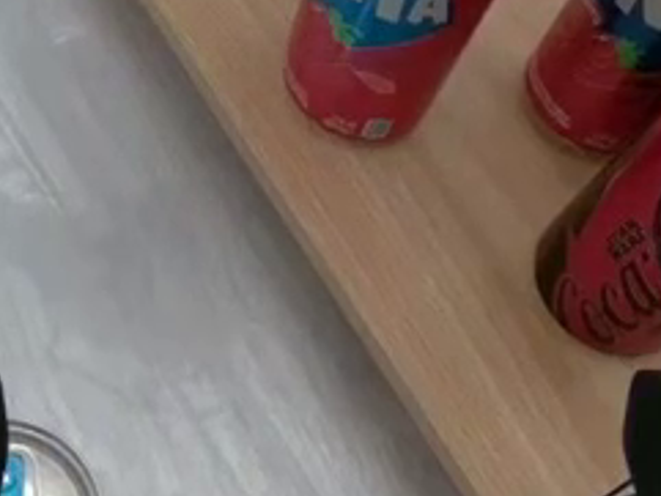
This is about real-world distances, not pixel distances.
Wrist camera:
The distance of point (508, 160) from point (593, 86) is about 4.6 cm.
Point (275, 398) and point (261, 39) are 16.1 cm apart.
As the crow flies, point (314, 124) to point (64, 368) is 14.8 cm.
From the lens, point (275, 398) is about 37.1 cm away.
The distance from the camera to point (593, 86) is 38.3 cm.
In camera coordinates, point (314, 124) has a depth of 38.5 cm.
